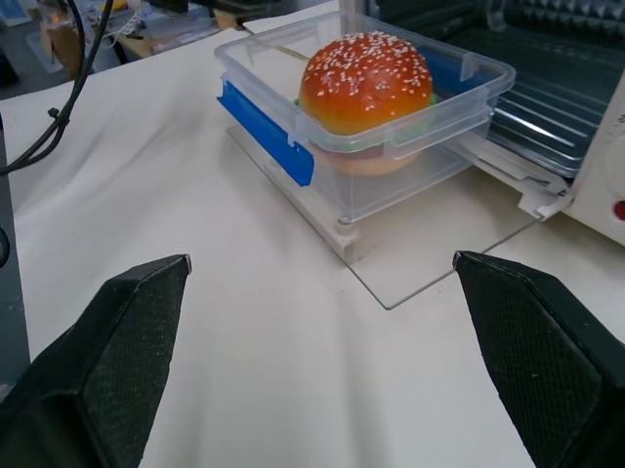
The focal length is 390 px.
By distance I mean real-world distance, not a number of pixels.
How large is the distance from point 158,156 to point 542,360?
40.1cm

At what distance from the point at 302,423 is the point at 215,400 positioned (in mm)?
50

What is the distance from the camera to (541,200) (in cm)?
23.9

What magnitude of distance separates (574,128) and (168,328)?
30.8 cm

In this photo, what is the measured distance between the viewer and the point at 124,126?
45.6cm

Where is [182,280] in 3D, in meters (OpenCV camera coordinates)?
(-0.031, 0.012, 0.094)

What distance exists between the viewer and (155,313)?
0.080 meters

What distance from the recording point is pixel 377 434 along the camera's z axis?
0.183 metres

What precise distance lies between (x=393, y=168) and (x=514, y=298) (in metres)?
0.171

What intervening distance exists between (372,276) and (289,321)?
0.061 meters

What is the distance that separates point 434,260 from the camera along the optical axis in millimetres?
253

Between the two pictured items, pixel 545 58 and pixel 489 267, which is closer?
pixel 489 267

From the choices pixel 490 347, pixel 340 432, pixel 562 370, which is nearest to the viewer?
pixel 562 370

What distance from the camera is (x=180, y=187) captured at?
0.357 metres

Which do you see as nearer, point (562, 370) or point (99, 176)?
point (562, 370)

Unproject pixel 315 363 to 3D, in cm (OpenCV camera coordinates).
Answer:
(0.5, 7.3, 21.4)

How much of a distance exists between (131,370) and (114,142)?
428mm

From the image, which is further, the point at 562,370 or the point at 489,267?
the point at 489,267

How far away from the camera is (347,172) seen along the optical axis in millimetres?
225

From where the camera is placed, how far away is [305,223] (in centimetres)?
29.8

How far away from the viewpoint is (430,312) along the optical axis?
226 mm

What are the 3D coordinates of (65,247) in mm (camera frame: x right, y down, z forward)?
(-202, 12, 320)

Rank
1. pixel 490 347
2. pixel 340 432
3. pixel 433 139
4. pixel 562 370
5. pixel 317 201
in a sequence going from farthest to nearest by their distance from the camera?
pixel 317 201 > pixel 433 139 > pixel 340 432 > pixel 490 347 > pixel 562 370
